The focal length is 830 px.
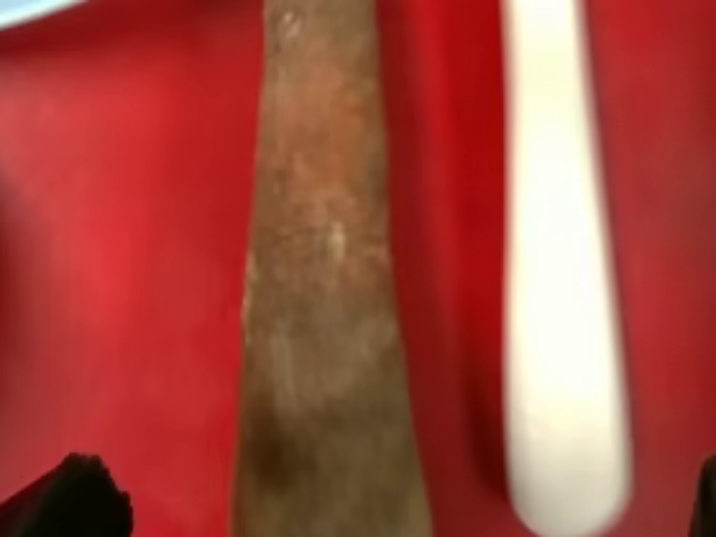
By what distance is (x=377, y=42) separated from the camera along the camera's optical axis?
121 millimetres

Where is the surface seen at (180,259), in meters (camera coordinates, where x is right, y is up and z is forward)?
(-0.029, 0.002, 0.138)

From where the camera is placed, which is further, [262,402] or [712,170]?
[712,170]

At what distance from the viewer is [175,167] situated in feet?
0.443

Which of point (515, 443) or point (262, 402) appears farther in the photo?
point (515, 443)

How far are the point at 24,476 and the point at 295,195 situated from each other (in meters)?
0.068

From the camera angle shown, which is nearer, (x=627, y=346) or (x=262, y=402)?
(x=262, y=402)

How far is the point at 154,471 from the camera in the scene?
0.143 metres

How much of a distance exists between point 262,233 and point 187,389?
0.121ft

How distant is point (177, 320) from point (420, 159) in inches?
1.89

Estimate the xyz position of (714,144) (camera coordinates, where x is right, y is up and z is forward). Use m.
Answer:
(0.064, 0.022, 0.144)

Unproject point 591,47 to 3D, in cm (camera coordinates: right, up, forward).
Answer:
(4.0, 3.8, 13.8)

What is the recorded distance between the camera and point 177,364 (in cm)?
14.1

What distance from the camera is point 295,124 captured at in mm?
117

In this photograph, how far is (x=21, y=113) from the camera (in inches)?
5.14

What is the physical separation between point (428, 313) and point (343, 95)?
0.043m

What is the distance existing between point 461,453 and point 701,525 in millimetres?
57

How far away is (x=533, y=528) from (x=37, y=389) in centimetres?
8.7

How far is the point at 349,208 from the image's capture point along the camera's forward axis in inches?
4.64

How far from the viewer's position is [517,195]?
0.133 meters

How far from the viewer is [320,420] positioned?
0.384 ft
